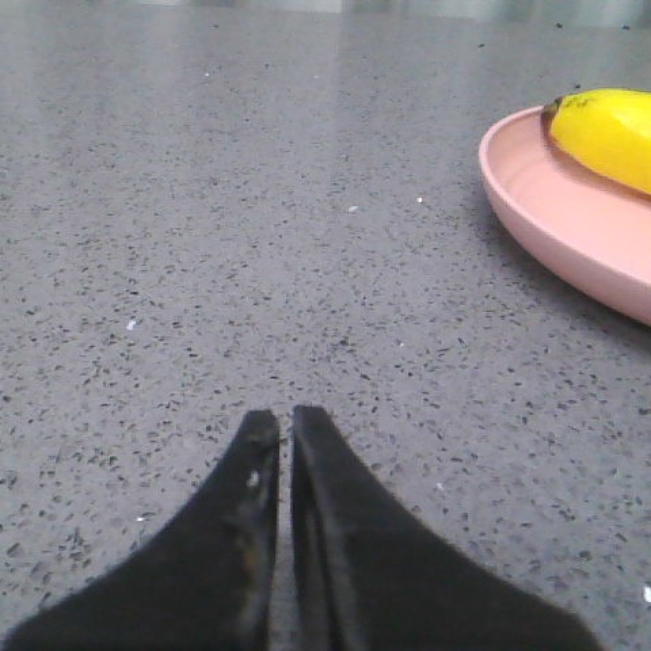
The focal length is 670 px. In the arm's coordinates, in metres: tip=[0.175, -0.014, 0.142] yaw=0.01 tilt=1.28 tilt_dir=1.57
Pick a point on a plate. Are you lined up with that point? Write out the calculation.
Plate: pixel (582, 231)
Where the gripper would land if lowered straight down: (265, 610)
Offset right in the picture ~ 0.127 m
Offset up in the picture ~ 0.165 m
Picture right, in the arm's axes = (cos(yaw), sin(yaw)) = (cos(0.01), sin(0.01)) = (1.000, 0.010)
Picture up, in the arm's axes = (-sin(yaw), cos(yaw)) = (-0.010, 1.000)
Move = offset right * picture right + offset up * picture up = 0.127 * (1.000, 0.010) + 0.165 * (-0.010, 1.000) = (0.125, 0.166) m
Goal = tip + move = (0.175, -0.014) + (0.125, 0.166) = (0.300, 0.152) m
Length of the move = sqrt(0.125**2 + 0.166**2) = 0.208 m
Lined up (within 0.02 m)? 0.208 >= 0.02, so no
